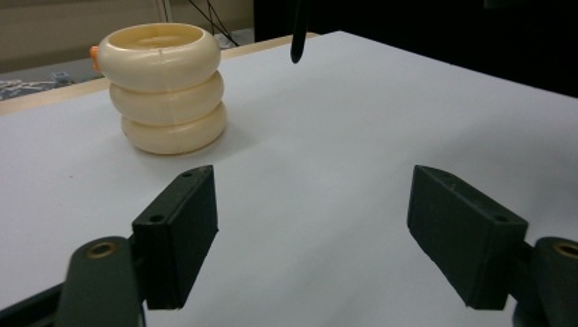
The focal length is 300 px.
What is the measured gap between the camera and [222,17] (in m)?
1.57

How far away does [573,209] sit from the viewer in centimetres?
25.2

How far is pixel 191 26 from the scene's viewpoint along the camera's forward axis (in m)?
0.28

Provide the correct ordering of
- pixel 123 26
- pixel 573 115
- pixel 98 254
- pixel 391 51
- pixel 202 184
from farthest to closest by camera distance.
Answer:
pixel 123 26 > pixel 391 51 > pixel 573 115 > pixel 202 184 > pixel 98 254

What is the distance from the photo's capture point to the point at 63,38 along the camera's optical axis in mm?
1298

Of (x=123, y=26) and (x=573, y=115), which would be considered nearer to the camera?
(x=573, y=115)

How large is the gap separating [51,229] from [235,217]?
133 millimetres

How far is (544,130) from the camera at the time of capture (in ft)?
1.16

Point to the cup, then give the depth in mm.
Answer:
[164, 89], 238 mm

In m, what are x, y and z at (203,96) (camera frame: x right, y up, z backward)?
(-0.075, 0.060, -0.263)

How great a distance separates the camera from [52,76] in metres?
1.89

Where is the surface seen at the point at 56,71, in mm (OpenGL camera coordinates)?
(-1488, 588, -1884)

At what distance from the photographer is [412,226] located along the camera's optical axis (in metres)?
0.10

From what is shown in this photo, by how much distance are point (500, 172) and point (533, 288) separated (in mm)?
275

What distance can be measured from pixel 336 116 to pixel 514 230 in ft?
0.98

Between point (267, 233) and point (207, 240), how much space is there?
0.432ft

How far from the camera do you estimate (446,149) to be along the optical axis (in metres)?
0.31

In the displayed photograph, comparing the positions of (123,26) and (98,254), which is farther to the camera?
(123,26)
